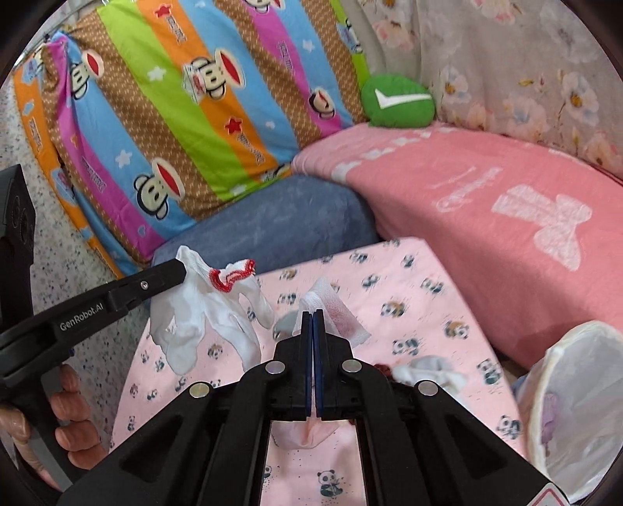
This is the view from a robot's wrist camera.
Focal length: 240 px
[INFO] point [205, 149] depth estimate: 0.723 m
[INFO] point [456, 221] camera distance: 0.385 m
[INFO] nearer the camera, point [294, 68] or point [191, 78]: point [191, 78]
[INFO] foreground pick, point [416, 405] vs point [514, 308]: point [416, 405]
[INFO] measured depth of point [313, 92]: 0.811 m
